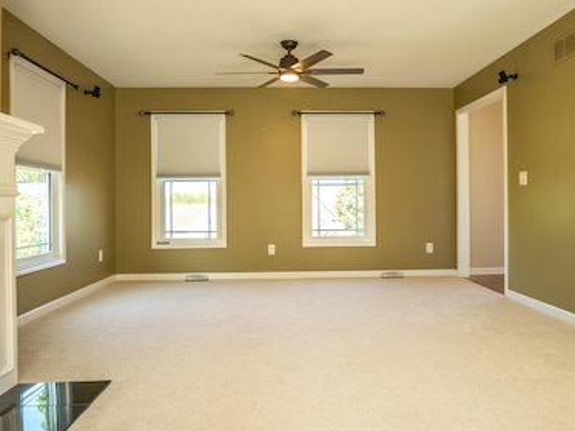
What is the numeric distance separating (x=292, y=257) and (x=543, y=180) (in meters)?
3.26

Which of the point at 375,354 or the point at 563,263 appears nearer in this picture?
the point at 375,354

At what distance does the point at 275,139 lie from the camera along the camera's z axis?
598cm

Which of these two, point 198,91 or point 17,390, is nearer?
point 17,390

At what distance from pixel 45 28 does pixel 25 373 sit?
299cm

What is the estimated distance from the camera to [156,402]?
228 centimetres

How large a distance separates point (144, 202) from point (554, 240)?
4.88m

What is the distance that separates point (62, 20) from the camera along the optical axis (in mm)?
3778

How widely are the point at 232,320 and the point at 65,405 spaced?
1.74m

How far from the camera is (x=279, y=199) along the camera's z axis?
603cm

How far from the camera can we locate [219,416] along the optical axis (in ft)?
6.95

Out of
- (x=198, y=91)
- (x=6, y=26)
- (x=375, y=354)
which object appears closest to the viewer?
(x=375, y=354)

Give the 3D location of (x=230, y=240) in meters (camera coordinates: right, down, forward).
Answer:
(-0.78, 0.35, 6.05)

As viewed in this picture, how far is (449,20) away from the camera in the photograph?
3.78 m

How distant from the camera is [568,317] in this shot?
369cm

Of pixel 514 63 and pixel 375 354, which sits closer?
pixel 375 354

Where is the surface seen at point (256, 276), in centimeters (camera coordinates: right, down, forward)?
(-42, 84, 607)

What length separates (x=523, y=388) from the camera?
2.36m

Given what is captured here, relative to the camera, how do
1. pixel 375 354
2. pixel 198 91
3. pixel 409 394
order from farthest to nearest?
pixel 198 91 → pixel 375 354 → pixel 409 394

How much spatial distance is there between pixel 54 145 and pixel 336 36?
2971mm

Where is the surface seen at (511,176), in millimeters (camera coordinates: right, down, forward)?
(2402, -425, 4591)

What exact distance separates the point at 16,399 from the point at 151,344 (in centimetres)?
101

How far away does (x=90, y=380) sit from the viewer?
257 cm
